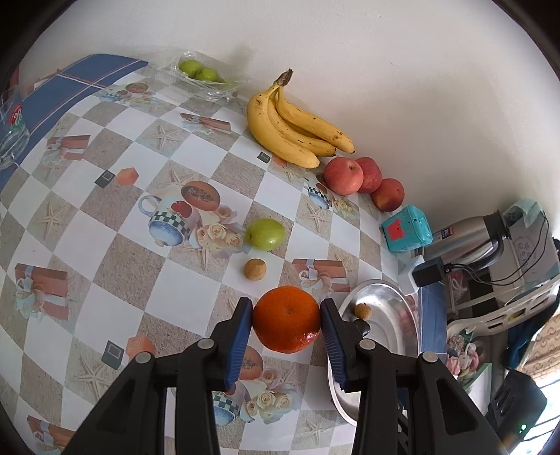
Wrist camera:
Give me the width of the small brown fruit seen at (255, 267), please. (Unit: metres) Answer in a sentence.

The estimated width of the small brown fruit seen at (255, 267) is 0.025 m.

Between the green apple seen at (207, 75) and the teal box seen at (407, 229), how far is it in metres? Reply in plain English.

Straight-line distance, the teal box seen at (407, 229) to the green apple seen at (207, 75): 0.506 m.

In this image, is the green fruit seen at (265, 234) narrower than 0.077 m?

yep

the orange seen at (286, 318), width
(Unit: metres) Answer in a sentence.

The real-world width of the orange seen at (286, 318) is close to 0.037 m.

